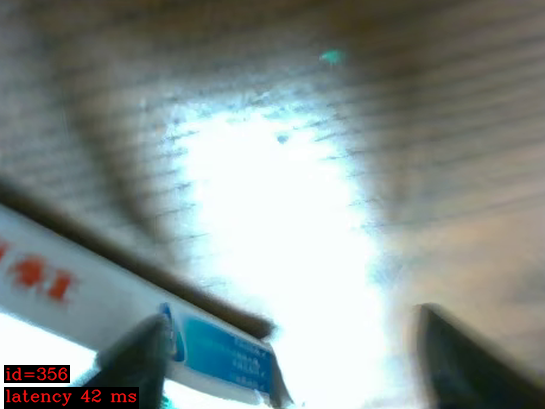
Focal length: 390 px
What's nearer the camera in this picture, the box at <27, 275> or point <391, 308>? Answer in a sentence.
The box at <27, 275> is closer.
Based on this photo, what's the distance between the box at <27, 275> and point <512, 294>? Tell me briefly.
roughly 5.9 in
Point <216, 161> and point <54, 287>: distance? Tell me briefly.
About 1.8 in.
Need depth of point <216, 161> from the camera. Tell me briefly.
Around 3.6 in.
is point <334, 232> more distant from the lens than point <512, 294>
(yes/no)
No
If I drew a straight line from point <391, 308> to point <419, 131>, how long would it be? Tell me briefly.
Roughly 2.8 in in a straight line.
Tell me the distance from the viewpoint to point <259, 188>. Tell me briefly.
About 3.8 in.
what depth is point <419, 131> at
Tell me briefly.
Roughly 3.5 in.
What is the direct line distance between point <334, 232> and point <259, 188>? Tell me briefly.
Approximately 1.1 in.
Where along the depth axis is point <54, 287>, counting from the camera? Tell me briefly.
Somewhere near 3.4 in.
